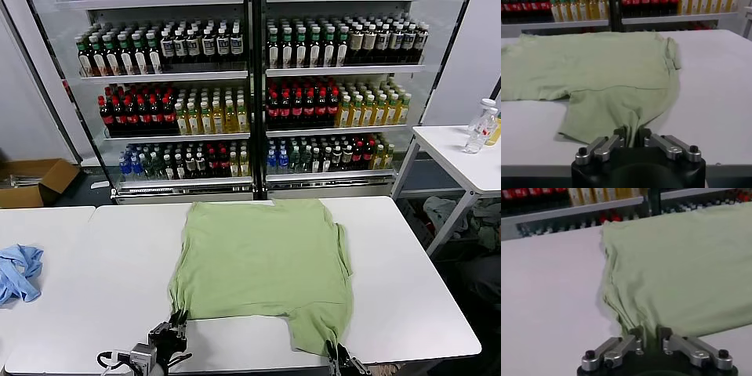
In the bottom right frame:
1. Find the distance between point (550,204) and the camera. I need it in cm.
121.3 cm
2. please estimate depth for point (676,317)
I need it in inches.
10.3 in
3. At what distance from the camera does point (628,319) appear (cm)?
26.9 cm
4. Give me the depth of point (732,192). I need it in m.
1.449 m
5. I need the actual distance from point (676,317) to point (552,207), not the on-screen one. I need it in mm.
1183 mm
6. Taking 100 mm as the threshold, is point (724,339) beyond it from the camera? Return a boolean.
true
